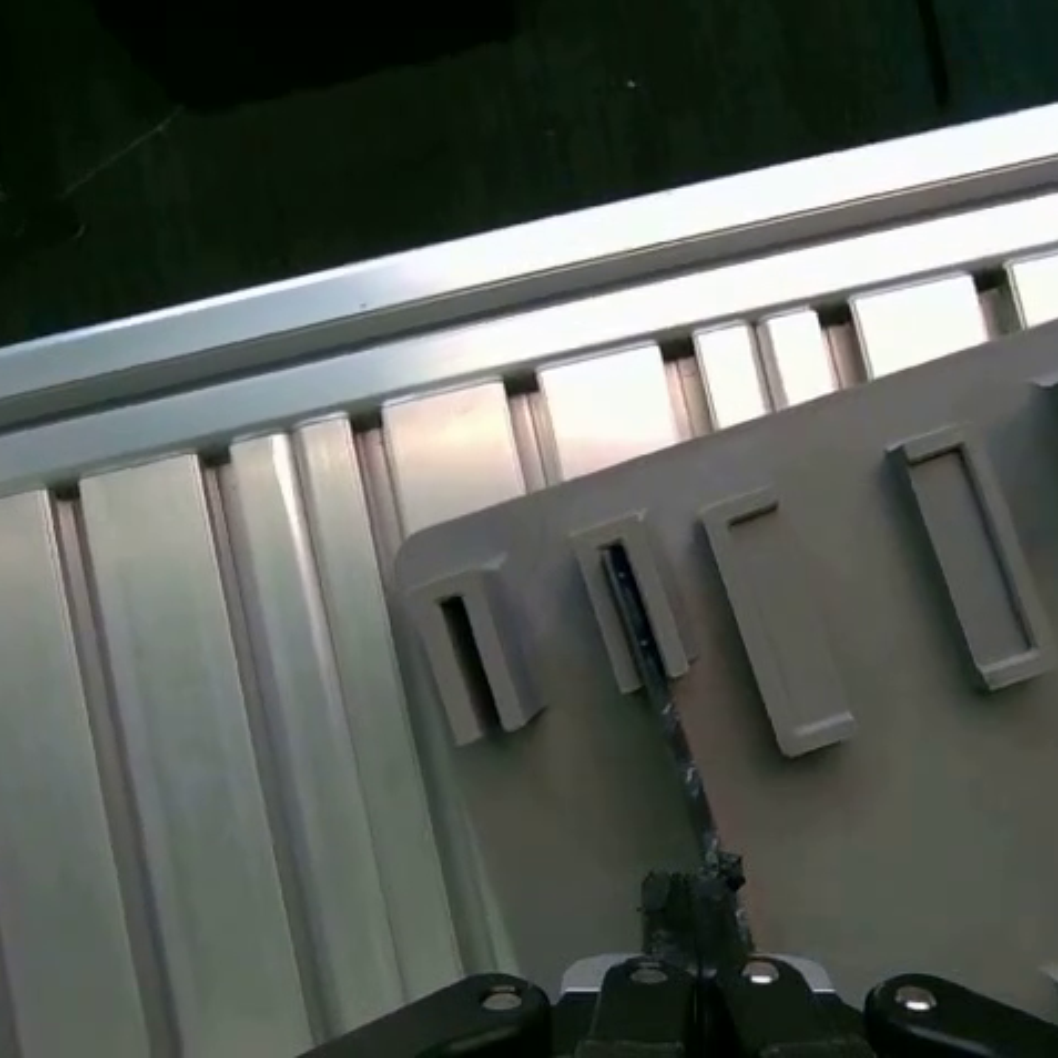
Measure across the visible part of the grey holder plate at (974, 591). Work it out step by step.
Physical size ≈ 13.9 cm
Edge pixels: (865, 387), (865, 988)
Size in the image = 988 - 387 = 601 px
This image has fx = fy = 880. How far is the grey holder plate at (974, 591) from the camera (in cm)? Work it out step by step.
Distance from the camera = focal length · physical size / size in the image = 880 · 13.9 / 601 = 20.4 cm
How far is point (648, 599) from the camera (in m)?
0.18
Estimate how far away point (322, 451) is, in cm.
21.7
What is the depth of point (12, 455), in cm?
21.9
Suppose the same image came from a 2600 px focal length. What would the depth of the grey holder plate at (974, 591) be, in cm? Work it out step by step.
Distance from the camera = focal length · physical size / size in the image = 2600 · 13.9 / 601 = 60.1 cm
